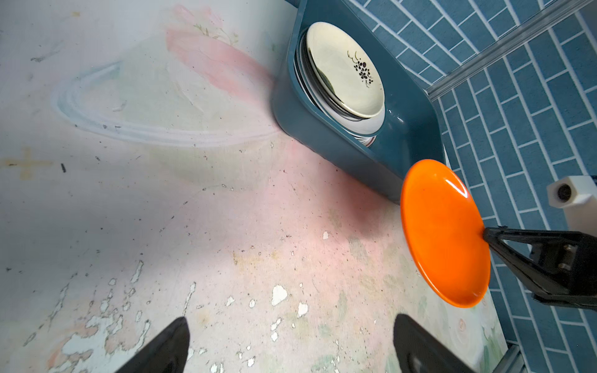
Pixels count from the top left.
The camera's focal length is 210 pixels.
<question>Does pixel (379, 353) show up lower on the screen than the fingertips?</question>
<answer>yes</answer>
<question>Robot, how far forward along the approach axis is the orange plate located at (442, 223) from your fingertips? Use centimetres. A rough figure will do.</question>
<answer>approximately 14 cm</answer>
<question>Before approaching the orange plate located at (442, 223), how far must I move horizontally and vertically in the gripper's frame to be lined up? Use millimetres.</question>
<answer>177 mm to the right, then 38 mm down</answer>
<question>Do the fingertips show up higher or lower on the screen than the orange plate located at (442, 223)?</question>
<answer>lower</answer>
